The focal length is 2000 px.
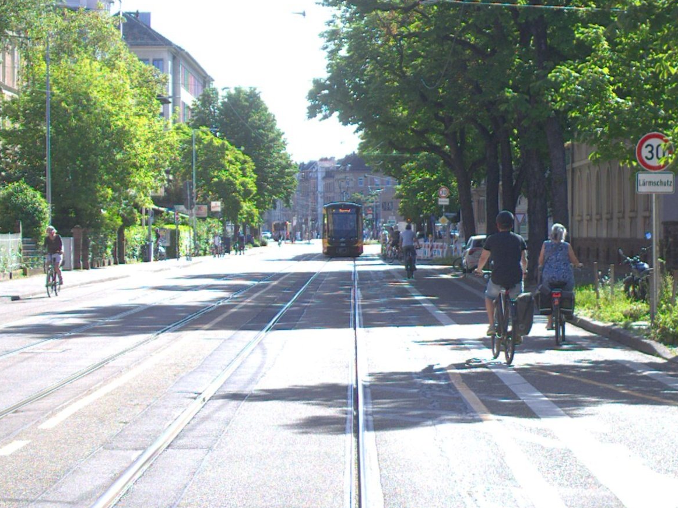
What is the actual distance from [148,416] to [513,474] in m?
4.60

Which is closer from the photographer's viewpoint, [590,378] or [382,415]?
[382,415]

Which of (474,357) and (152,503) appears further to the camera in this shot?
(474,357)

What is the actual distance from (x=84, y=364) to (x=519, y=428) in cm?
793

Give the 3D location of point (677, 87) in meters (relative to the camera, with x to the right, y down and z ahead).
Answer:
(5.66, -2.77, 33.28)

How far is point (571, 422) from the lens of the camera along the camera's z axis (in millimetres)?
15331

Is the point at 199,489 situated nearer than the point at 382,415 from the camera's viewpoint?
Yes

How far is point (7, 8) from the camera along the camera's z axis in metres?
61.4

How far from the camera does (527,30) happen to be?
5231cm

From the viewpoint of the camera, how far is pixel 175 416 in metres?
16.1

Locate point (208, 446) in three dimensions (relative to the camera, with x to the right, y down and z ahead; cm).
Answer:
(-89, 131, 1367)

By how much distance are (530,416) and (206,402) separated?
120 inches

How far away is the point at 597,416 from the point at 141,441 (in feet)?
12.7

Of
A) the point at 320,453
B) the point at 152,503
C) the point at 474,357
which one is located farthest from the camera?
the point at 474,357

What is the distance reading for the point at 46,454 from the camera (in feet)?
43.5

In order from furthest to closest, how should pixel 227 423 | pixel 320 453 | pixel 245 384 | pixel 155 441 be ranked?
pixel 245 384 → pixel 227 423 → pixel 155 441 → pixel 320 453

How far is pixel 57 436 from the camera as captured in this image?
564 inches

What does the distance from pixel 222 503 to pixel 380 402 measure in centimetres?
626

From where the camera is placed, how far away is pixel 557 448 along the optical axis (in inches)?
533

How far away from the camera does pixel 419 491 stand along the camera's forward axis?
447 inches

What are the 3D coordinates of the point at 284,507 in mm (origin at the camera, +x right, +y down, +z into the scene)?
(-292, 1350, 10701)

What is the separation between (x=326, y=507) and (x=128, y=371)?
1016 centimetres

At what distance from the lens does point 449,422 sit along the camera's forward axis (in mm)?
15464
